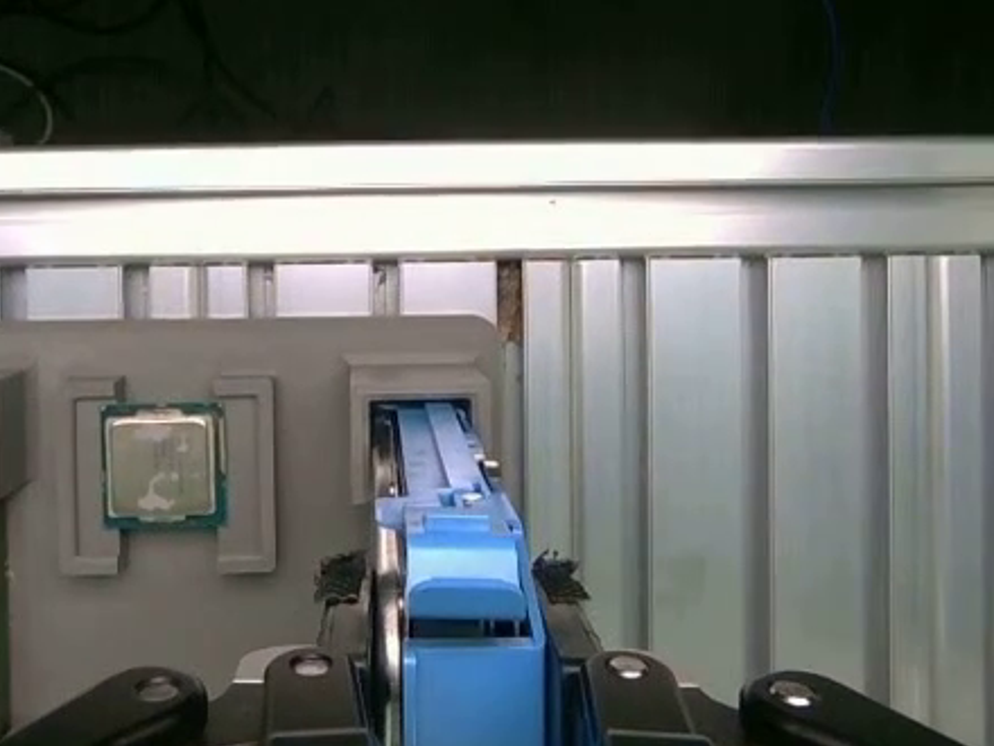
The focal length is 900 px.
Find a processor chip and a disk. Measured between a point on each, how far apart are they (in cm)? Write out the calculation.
Processor chip: pixel (163, 462), depth ≈ 26.6 cm
Disk: pixel (459, 613), depth ≈ 13.2 cm
Gap in the image plane ≈ 7.7 cm
Depth gap = 26.6 − 13.2 = 13.4 cm
Distance = √(gap in the image plane² + depth gap²) = √(7.7² + 13.4²) = 15.5 cm
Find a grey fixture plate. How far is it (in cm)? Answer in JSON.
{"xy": [294, 358], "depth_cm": 27.8}
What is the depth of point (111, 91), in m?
1.109
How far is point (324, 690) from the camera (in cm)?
10.4
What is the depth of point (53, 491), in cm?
27.7
